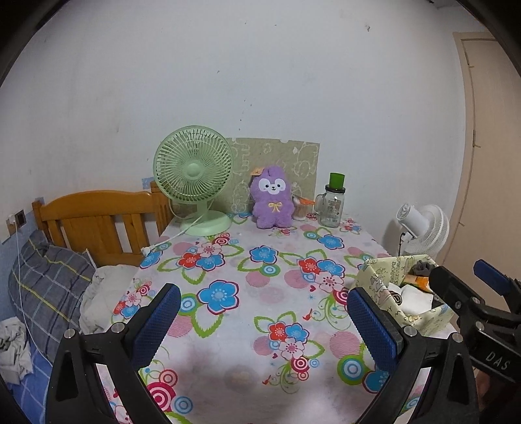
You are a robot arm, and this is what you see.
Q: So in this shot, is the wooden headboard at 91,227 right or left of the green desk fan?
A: left
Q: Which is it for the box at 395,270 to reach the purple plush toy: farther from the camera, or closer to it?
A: farther
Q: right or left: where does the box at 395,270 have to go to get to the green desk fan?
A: left
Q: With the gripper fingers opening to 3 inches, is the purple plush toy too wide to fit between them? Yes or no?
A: Yes
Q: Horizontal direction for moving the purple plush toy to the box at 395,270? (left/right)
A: right
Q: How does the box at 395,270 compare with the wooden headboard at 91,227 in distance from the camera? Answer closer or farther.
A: closer
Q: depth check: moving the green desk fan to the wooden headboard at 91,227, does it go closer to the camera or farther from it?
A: farther
